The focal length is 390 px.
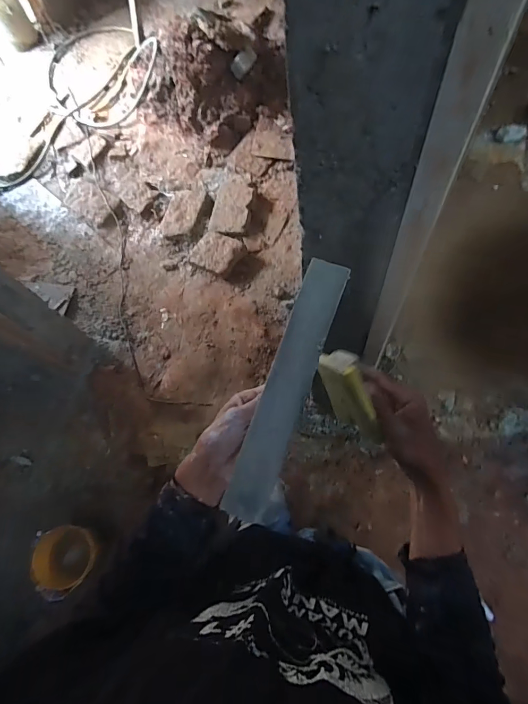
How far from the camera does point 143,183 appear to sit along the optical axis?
2230 mm

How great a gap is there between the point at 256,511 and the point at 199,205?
6.388 feet

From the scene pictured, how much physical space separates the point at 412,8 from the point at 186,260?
1.76 meters

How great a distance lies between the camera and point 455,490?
1.35 metres

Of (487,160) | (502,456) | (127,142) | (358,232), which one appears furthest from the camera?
(127,142)

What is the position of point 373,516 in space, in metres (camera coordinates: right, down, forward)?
(0.378, 0.566, 1.326)

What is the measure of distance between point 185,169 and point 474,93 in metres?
2.18

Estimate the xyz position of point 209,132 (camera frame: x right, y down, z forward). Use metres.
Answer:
(-0.320, -1.277, 2.240)

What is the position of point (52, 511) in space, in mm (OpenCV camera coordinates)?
(-819, 615, 1489)

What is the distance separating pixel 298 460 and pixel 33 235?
1.95 metres

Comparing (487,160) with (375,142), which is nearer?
(375,142)

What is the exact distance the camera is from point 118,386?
168.1cm

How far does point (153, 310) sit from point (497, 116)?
208.3 cm

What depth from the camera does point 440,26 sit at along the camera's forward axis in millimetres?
318

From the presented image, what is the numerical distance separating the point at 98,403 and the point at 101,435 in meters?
0.14

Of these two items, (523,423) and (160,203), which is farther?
(160,203)

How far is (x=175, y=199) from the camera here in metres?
2.10

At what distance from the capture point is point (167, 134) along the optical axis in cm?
232.9

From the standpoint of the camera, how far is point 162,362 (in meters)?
1.70

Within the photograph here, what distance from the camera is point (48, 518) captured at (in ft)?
4.86

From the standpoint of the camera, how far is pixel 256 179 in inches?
82.30

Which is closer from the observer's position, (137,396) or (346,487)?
(346,487)

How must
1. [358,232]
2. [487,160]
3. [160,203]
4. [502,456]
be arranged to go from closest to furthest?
[358,232] < [502,456] < [487,160] < [160,203]
